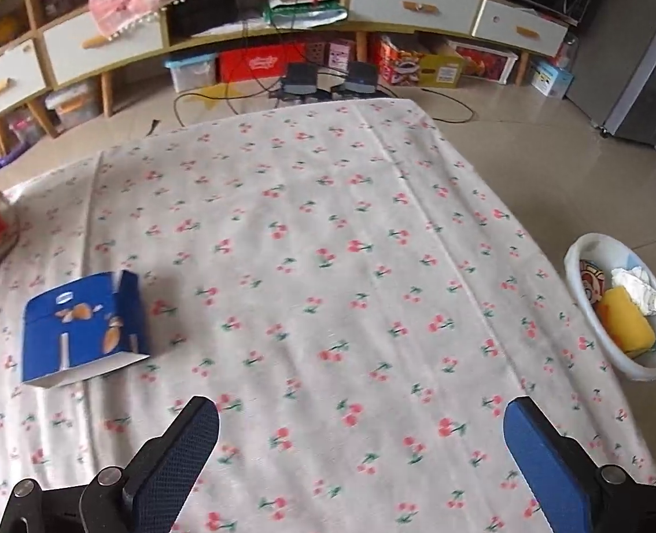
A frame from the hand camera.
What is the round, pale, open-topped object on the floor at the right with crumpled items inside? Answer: It is a small bin holding what looks like rubbish.
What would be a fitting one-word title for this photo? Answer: Tablecloth
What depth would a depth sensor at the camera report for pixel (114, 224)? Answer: 27.7 cm
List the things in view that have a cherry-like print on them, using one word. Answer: Cloth
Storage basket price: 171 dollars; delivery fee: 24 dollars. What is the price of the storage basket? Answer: The storage basket costs 171 dollars.
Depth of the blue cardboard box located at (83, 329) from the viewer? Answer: 19.7 cm
